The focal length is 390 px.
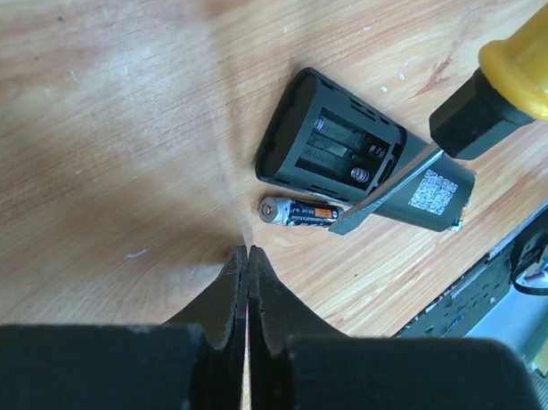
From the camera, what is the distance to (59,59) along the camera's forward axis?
0.278ft

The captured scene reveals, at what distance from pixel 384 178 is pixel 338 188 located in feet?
0.082

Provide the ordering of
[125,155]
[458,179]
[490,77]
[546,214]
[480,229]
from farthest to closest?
1. [546,214]
2. [480,229]
3. [458,179]
4. [125,155]
5. [490,77]

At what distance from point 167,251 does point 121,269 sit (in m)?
0.016

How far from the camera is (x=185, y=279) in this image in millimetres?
141

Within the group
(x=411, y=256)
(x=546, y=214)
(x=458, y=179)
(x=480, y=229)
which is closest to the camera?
(x=458, y=179)

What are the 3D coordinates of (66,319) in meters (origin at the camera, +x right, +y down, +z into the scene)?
(-0.065, 0.036, 0.116)

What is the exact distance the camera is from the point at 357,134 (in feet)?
0.483

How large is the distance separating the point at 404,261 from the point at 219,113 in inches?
7.08

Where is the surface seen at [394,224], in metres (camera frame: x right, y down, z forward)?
(0.067, 0.011, 0.221)

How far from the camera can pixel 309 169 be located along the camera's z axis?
138 mm

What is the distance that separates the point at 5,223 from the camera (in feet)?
0.304

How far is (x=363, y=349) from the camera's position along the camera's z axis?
3.4 cm

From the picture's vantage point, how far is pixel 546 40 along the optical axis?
2.74 inches

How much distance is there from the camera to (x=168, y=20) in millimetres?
96

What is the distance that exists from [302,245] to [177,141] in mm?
83

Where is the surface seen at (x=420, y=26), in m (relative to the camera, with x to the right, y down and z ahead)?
(0.058, -0.072, 0.158)

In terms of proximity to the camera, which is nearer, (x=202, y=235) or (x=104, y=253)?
(x=104, y=253)

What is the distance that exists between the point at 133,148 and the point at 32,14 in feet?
0.127

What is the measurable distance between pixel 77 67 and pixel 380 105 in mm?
119

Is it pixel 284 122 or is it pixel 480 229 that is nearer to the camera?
pixel 284 122

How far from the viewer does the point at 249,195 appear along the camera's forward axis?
5.57 inches

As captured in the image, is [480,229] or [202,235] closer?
[202,235]
